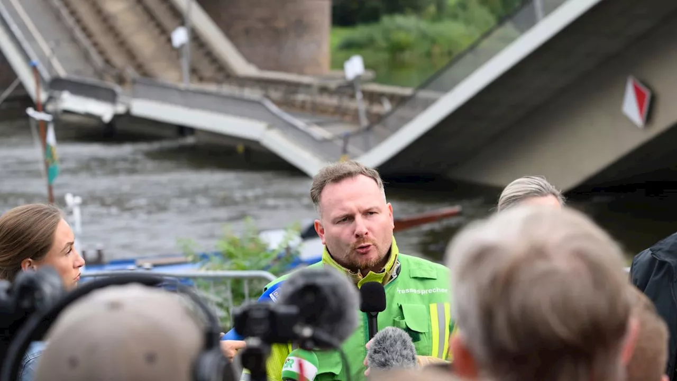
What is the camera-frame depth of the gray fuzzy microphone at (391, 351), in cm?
268.0
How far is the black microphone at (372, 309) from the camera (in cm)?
300.0
